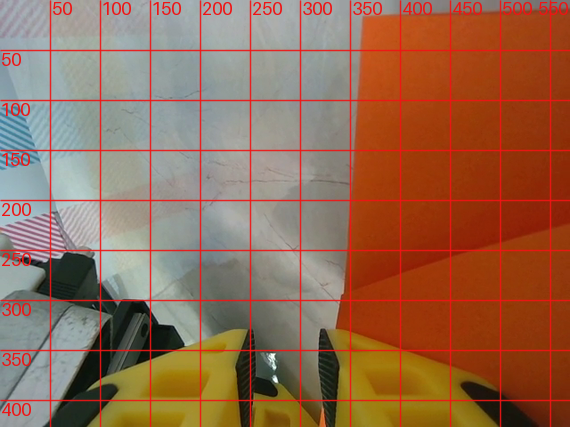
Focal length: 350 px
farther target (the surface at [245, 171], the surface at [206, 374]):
The surface at [245, 171]
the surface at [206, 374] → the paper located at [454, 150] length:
2.4 inches
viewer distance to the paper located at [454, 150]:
2.4 inches
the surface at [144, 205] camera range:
8.3 inches
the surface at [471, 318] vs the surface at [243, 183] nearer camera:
The surface at [471, 318]
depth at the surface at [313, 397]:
5.4 inches
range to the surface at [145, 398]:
2.3 inches
